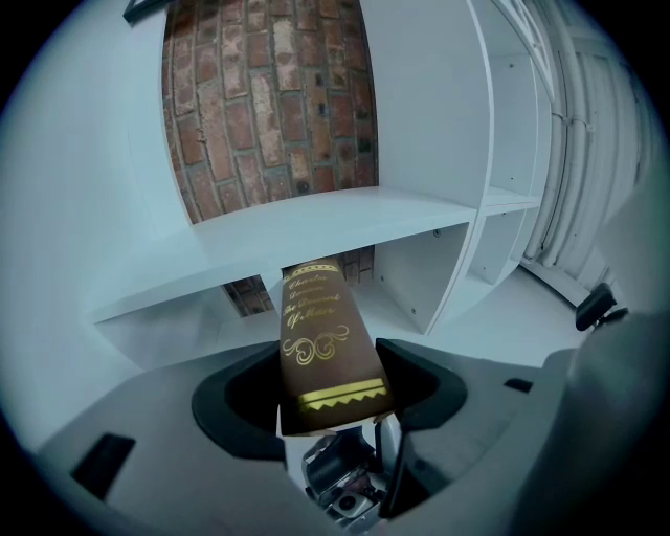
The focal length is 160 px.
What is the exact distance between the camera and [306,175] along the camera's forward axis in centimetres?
34.2

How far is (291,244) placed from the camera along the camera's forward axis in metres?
0.102

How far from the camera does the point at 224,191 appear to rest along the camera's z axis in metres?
0.297

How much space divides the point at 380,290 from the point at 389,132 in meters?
0.370

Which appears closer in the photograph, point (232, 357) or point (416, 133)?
point (232, 357)

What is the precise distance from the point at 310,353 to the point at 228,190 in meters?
0.385

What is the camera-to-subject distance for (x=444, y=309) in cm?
25.2

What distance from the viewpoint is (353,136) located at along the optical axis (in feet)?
1.065

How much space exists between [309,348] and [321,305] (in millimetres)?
26

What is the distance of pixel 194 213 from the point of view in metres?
0.290

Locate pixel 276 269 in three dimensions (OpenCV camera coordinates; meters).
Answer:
(-0.040, 0.003, 0.105)

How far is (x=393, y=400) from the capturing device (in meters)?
0.061

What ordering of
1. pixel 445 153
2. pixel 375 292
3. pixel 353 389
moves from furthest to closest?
pixel 375 292 → pixel 445 153 → pixel 353 389

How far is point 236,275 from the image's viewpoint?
3.72 inches

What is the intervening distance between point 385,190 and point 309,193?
0.184 m

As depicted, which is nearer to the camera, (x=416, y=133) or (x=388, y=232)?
(x=388, y=232)

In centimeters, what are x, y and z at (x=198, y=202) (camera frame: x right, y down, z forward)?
(-31.2, -14.6, 28.4)

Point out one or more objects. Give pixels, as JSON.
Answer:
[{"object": "white shelf", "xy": [313, 232]}, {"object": "brick wall", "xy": [266, 106]}]
